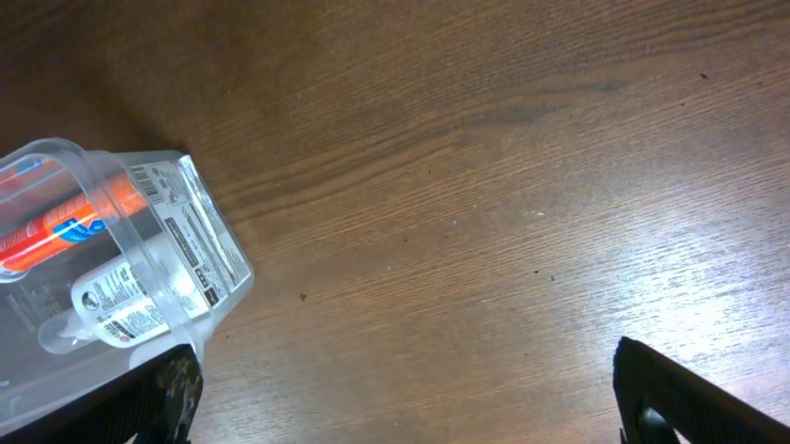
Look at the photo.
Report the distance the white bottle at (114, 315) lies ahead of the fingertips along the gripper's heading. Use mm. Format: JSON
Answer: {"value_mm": 150}
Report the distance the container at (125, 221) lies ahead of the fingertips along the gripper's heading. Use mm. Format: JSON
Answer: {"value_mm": 100}
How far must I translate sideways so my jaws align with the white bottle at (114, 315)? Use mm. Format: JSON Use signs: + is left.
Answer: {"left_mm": 193}
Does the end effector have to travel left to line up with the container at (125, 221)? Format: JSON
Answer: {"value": true}
